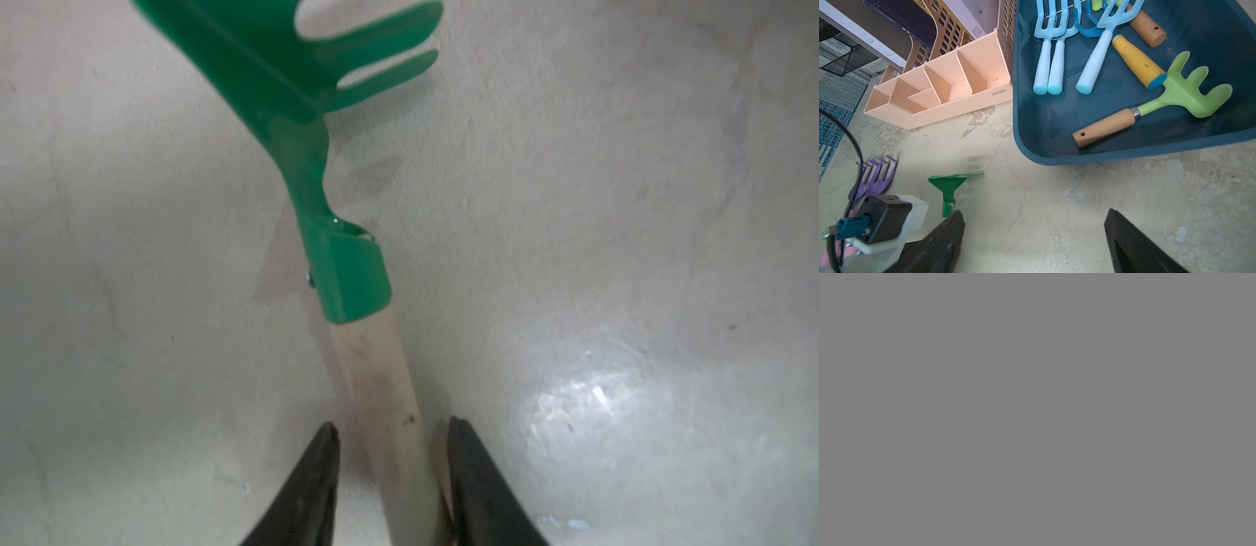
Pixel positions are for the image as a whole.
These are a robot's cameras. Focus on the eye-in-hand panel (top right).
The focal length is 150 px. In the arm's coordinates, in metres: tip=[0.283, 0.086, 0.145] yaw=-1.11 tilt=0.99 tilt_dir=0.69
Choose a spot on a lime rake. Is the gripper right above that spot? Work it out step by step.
Lime rake: at (1187, 94)
Spot straight below the gripper: (1067, 223)
Offset right in the picture ≈ 0.165 m
Offset up in the picture ≈ 0.132 m
Picture right, in the arm's axes = (cos(yaw), sin(yaw)) = (cos(-1.11), sin(-1.11)) = (0.445, -0.896)
Picture up, in the arm's axes = (-sin(yaw), cos(yaw)) = (0.896, 0.445)
Move = offset right · picture right + offset up · picture up = 0.165 · (0.445, -0.896) + 0.132 · (0.896, 0.445) = (0.192, -0.089) m
New position = tip + move = (0.283, 0.086) + (0.192, -0.089) = (0.475, -0.003) m
Distance to move = √(0.192² + (-0.089)²) = 0.212 m
Lined up (within 0.02 m)? 0.212 ≥ 0.02, so no
